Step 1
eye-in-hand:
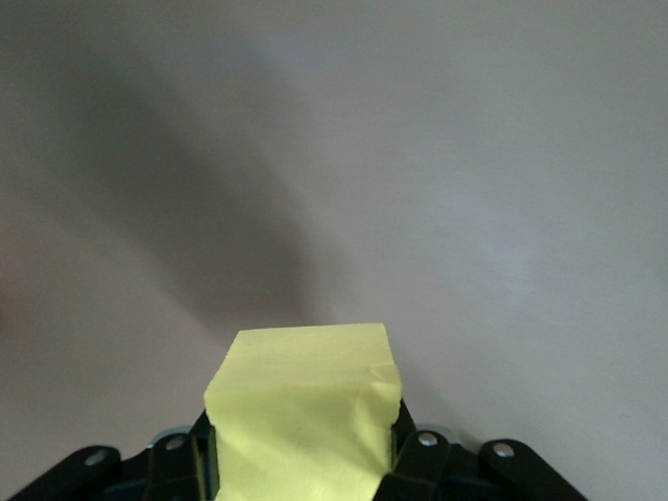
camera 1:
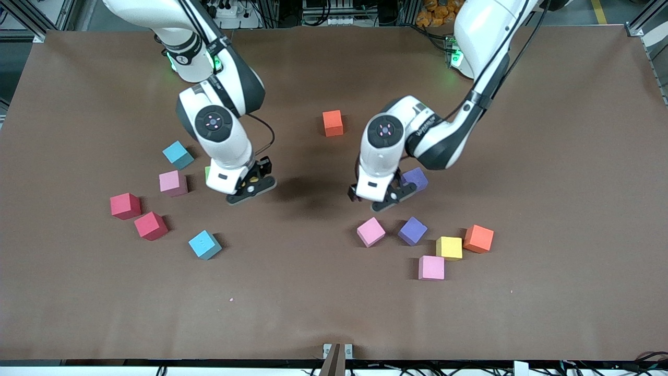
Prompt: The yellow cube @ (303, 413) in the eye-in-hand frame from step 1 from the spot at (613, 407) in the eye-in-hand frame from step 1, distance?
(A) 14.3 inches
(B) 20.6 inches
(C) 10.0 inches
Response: C

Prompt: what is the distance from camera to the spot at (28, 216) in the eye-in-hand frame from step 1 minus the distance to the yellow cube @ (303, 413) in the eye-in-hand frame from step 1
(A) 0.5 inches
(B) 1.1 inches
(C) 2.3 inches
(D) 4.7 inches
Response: D

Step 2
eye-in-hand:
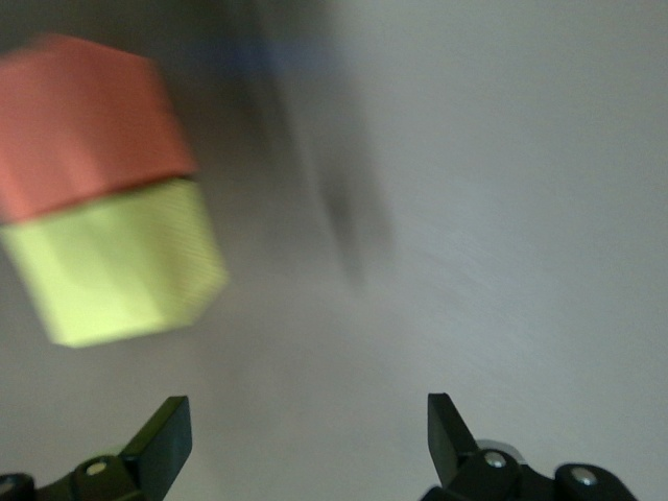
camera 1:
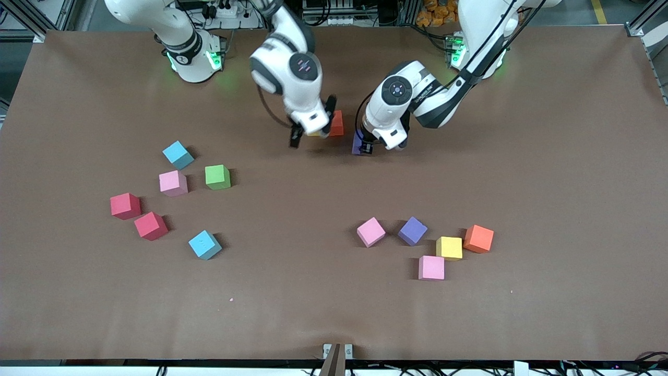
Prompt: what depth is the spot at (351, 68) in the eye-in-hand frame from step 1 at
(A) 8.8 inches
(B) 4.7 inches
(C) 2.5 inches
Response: A

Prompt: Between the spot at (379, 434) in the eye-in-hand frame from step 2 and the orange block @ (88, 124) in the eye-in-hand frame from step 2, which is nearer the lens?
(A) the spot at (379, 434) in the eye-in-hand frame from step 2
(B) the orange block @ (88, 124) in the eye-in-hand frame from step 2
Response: B

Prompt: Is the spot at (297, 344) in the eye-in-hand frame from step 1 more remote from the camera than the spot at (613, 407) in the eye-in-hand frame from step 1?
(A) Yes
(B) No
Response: B

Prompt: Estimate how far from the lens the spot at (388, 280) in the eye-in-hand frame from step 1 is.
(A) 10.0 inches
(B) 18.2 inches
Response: A

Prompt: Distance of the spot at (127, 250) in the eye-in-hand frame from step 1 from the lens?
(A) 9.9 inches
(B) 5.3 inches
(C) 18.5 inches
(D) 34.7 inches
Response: A

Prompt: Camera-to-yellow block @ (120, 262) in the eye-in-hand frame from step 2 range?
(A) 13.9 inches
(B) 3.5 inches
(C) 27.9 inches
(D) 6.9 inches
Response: D

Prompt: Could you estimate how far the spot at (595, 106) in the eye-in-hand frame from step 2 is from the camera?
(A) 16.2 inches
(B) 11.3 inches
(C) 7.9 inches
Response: C

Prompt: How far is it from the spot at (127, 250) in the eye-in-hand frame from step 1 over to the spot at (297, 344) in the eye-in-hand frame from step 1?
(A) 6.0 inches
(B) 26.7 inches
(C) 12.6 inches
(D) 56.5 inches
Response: A

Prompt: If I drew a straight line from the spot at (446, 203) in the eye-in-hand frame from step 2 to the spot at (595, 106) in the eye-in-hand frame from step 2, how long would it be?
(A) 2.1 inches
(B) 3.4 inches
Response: B

